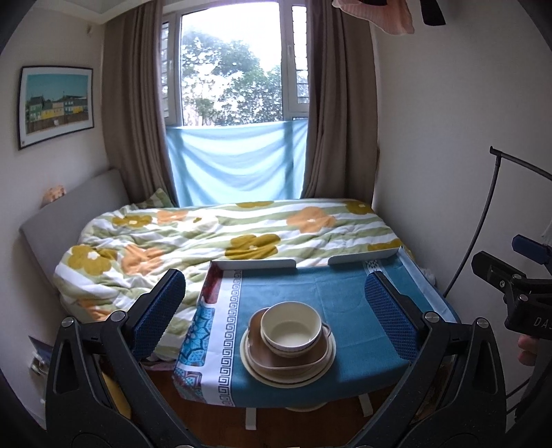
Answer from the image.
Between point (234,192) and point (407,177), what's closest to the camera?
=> Point (407,177).
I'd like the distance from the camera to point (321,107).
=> ~1.44 metres.
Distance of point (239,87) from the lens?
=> ~1.60 metres.
